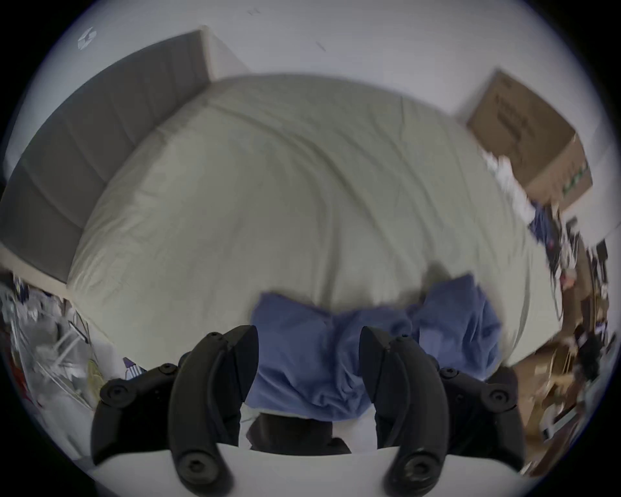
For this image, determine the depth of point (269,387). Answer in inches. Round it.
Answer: About 7 inches
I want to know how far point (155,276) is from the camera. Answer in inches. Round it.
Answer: About 9 inches
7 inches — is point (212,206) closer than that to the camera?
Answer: No
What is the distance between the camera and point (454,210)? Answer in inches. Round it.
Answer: About 12 inches
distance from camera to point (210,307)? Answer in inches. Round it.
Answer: About 9 inches
